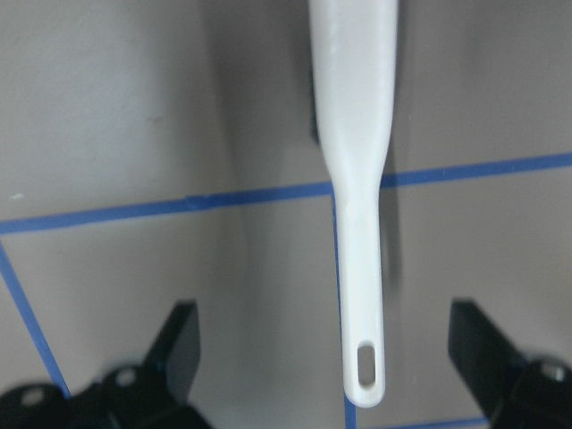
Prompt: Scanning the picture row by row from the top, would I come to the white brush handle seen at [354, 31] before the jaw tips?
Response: Yes.

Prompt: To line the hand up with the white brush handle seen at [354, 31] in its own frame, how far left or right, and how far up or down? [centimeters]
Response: Right 1.3 cm; up 10.9 cm.

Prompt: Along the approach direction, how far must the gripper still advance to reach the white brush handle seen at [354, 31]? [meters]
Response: 0.037 m.

